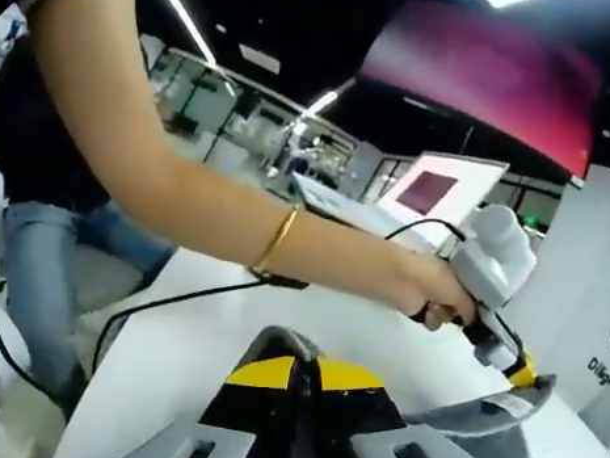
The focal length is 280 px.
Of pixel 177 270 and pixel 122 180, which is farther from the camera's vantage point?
pixel 177 270

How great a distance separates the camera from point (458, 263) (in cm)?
21.5

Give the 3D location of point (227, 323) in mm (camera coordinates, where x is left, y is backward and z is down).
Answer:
(71, -240, 87)

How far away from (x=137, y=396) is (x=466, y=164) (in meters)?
0.649

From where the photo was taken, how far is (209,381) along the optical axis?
16.6cm

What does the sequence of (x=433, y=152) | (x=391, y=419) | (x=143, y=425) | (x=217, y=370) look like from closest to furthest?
1. (x=391, y=419)
2. (x=143, y=425)
3. (x=217, y=370)
4. (x=433, y=152)

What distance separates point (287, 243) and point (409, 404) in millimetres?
223

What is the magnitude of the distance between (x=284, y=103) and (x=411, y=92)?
16.474 ft

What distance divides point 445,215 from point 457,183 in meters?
0.092

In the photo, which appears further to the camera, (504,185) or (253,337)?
(504,185)

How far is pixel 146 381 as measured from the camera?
13.4 centimetres

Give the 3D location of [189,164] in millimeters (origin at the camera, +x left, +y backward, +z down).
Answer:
(97, -217, -55)

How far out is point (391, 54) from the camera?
0.586m

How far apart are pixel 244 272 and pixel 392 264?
20.8 centimetres

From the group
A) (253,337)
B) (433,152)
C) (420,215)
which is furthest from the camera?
(433,152)

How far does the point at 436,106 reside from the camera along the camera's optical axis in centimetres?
52.6

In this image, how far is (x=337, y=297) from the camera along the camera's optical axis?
0.447 meters

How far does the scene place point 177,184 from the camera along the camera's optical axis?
20.4cm

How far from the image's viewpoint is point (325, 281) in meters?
0.220

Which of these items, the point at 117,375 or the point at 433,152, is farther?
the point at 433,152

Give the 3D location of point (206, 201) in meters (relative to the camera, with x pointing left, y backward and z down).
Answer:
(0.077, -0.208, -0.022)

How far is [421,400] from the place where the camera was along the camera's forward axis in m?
0.258

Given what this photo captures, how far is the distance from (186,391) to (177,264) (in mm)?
166
